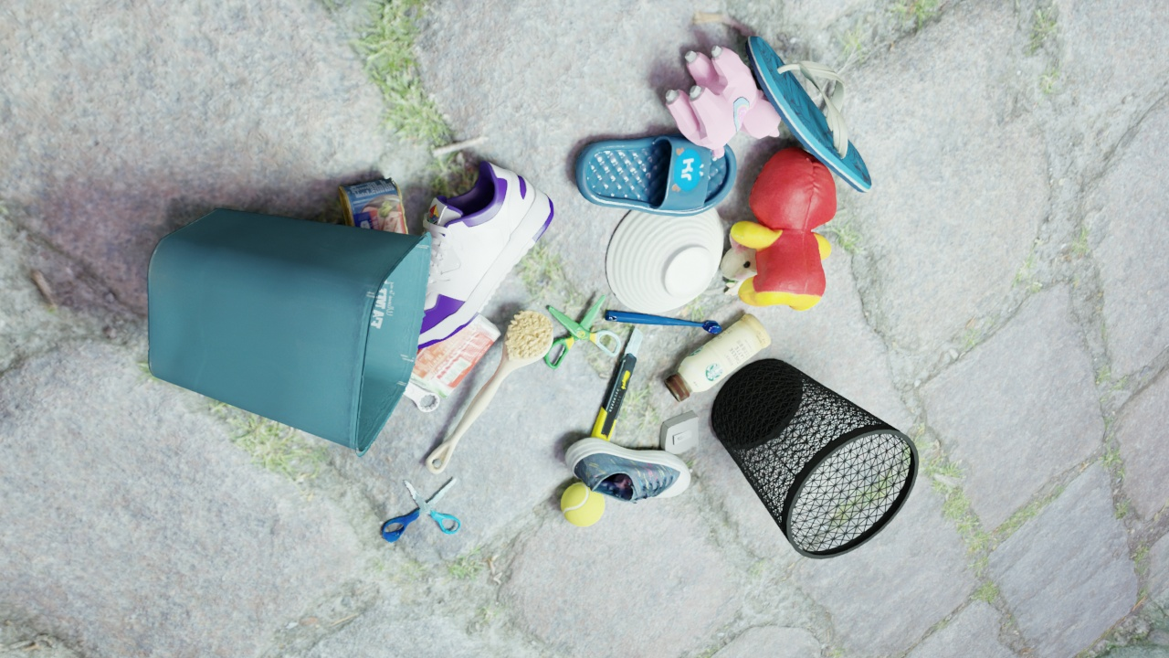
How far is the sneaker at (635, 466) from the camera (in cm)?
123.7
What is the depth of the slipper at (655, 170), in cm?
102.5
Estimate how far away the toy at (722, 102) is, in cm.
101.4
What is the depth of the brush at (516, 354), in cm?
108.9
